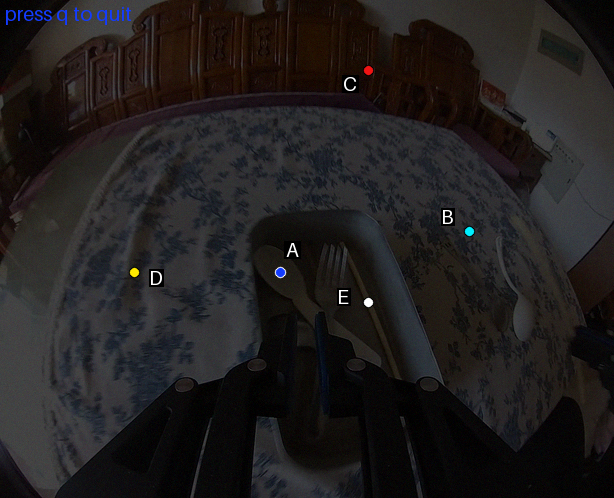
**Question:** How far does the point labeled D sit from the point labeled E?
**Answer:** 0.261 meters

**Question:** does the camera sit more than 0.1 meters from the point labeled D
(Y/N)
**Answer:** Y

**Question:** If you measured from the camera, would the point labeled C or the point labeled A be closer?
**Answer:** the point labeled A

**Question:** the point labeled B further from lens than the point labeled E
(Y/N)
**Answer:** Y

